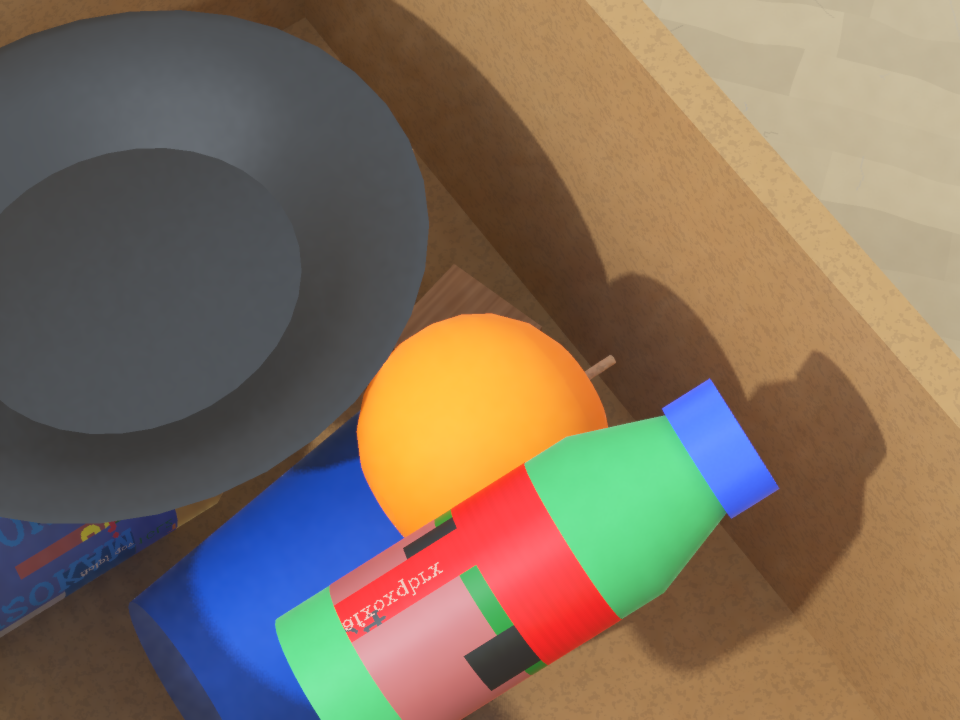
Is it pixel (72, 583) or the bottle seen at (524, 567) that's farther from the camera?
Pixel (72, 583)

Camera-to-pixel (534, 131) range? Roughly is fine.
Roughly 807 millimetres

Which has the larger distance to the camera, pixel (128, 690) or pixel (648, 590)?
Pixel (128, 690)

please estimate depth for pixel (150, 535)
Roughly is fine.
Roughly 811 millimetres

